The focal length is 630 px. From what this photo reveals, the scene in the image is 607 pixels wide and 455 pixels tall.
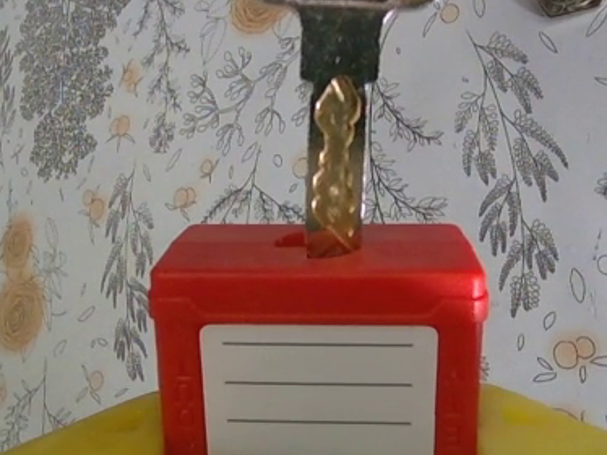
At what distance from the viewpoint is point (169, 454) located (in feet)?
0.253

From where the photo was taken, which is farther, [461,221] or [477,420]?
[461,221]

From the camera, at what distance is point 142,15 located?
1.177 feet

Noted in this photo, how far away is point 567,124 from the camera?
0.221m

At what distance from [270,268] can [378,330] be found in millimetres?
14

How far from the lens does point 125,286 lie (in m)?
0.319

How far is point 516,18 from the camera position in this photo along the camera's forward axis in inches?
9.42

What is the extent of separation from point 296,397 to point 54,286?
1.006 ft

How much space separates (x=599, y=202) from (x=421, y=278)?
0.548ft

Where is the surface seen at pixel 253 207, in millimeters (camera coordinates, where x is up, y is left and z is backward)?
(9, 22, -287)

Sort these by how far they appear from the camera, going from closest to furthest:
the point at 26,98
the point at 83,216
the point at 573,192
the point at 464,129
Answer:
the point at 573,192, the point at 464,129, the point at 83,216, the point at 26,98

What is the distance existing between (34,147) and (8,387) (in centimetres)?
14.1

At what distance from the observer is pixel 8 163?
397 millimetres

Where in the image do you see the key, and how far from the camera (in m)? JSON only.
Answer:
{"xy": [336, 168], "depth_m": 0.076}

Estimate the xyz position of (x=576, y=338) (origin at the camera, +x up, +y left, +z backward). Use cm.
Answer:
(-3.6, -8.9, -20.7)

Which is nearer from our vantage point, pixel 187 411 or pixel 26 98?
pixel 187 411

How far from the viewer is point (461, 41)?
0.249 metres

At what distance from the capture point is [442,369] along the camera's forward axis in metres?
0.071

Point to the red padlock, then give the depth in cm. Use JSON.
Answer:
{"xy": [318, 355], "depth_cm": 7.1}
